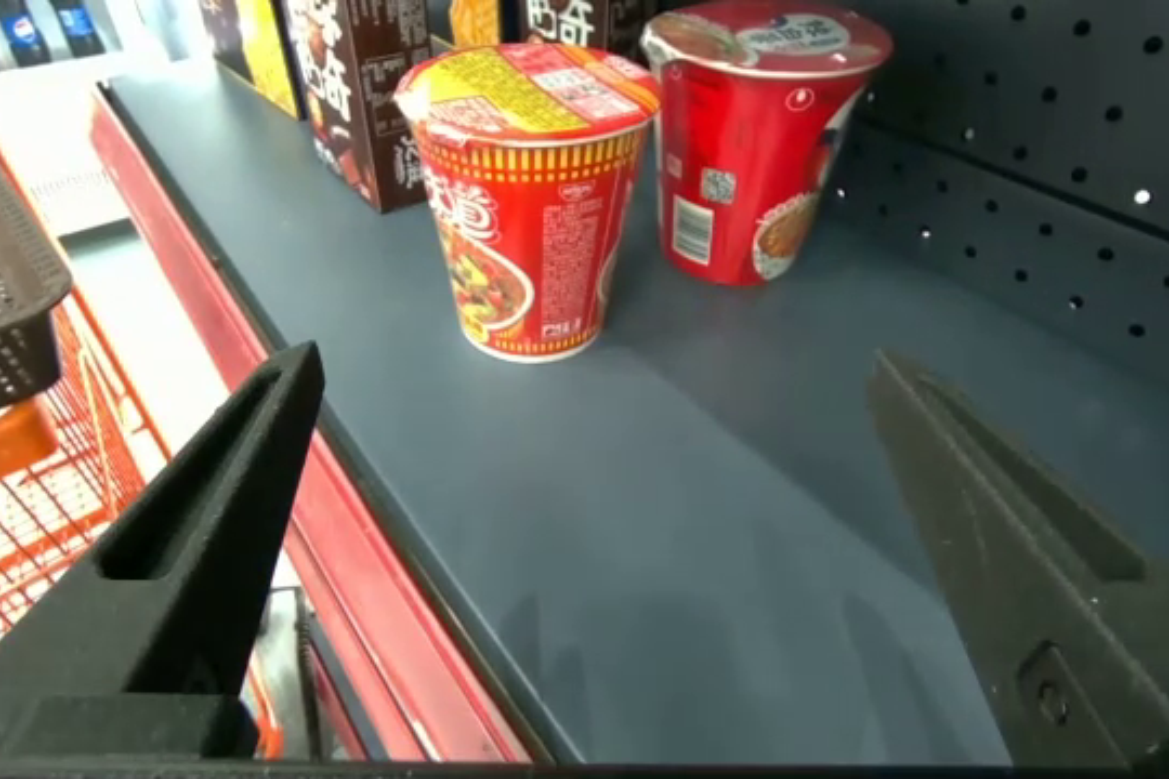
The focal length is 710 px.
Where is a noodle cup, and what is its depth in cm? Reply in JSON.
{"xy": [531, 111], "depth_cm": 25.1}
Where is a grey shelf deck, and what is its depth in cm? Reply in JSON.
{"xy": [650, 522], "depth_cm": 25.5}
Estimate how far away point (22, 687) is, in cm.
6.5
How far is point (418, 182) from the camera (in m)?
0.404
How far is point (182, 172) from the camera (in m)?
0.439
